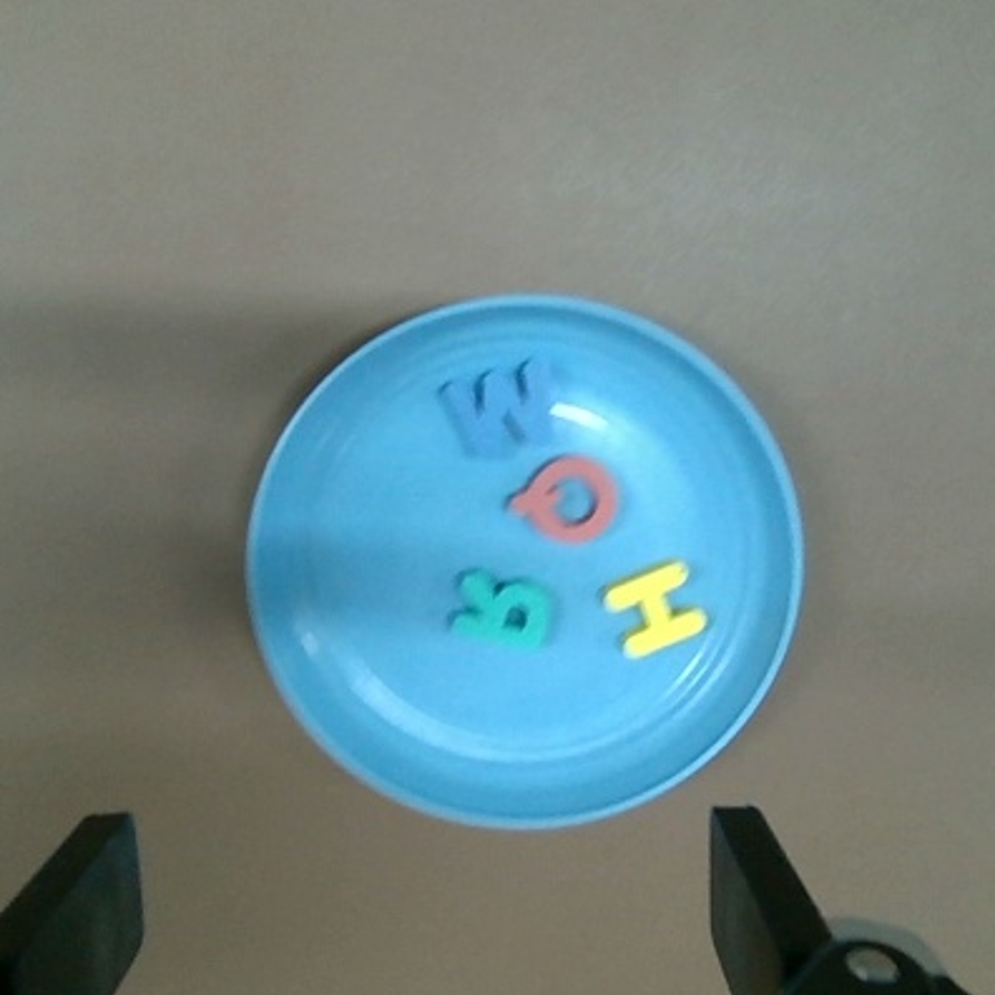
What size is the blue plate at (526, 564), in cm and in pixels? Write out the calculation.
Real size ~ 19.6 cm
Opposite edges: (247, 561), (800, 561)
Size in the image = 800 - 247 = 553 px
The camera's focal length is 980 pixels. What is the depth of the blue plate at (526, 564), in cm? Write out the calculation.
Distance = focal length * real size / size in the image = 980 * 19.6 / 553 = 34.7 cm
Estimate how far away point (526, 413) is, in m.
0.35
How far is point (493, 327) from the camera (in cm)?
34.1
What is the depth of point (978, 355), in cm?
35.3
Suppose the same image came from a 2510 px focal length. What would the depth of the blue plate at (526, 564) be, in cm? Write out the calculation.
Distance = focal length * real size / size in the image = 2510 * 19.6 / 553 = 89.0 cm
